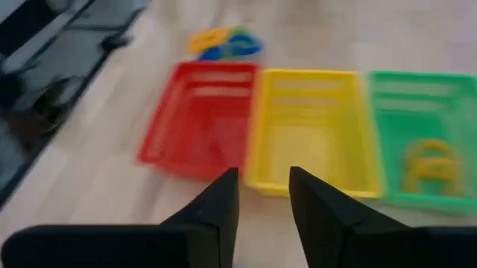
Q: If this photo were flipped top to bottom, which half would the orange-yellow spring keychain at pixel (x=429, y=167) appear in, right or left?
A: right
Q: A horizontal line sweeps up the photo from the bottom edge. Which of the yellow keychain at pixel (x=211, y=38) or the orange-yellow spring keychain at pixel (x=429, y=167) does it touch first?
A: the orange-yellow spring keychain
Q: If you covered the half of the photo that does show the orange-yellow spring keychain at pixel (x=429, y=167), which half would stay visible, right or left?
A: left
